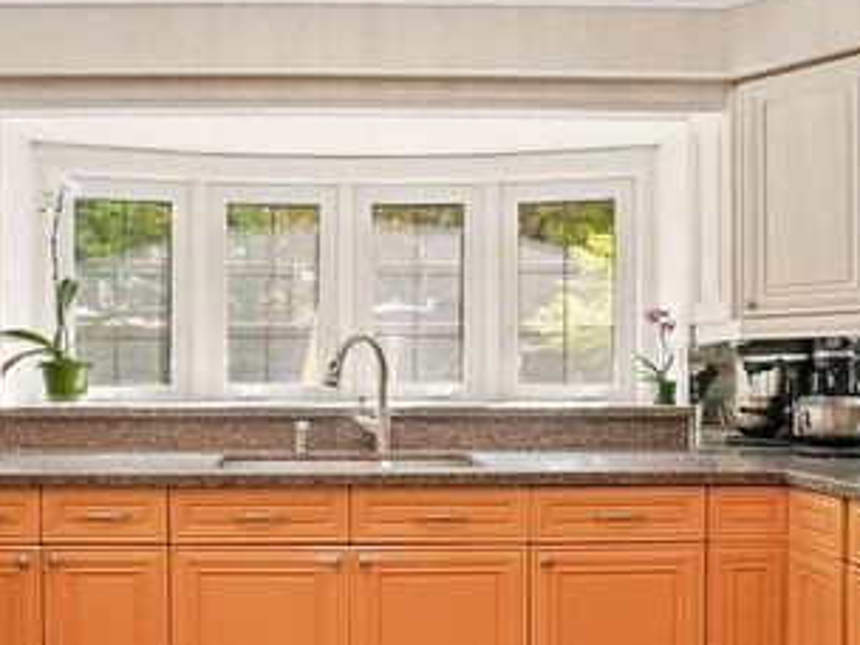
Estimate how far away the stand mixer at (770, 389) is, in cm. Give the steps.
Opposite edges: (770, 339), (770, 440)
True span ≈ 32.8 cm
Span in the image = 440 - 339 = 101 px
Focal length ≈ 910 px
Depth = focal length * true span / span in the image = 910 * 32.8 / 101 = 295.5 cm
